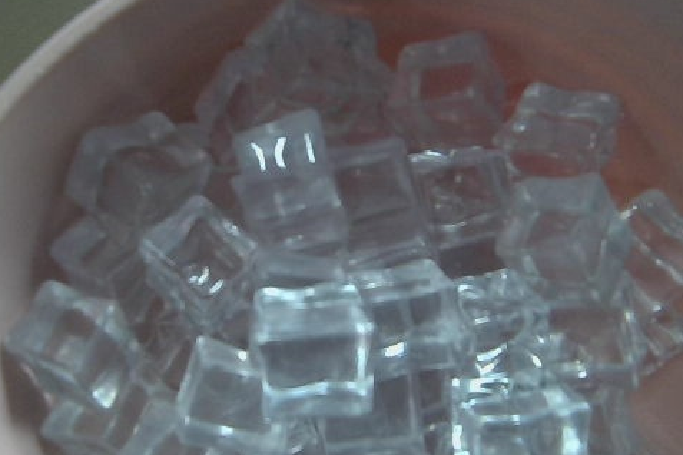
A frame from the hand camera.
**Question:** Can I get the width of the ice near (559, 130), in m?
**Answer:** 0.027m.

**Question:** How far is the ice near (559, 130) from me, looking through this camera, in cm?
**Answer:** 16.3cm.

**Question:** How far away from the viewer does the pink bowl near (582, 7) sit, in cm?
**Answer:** 13.2cm.

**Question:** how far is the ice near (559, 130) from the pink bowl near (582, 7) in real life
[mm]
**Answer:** 38mm.

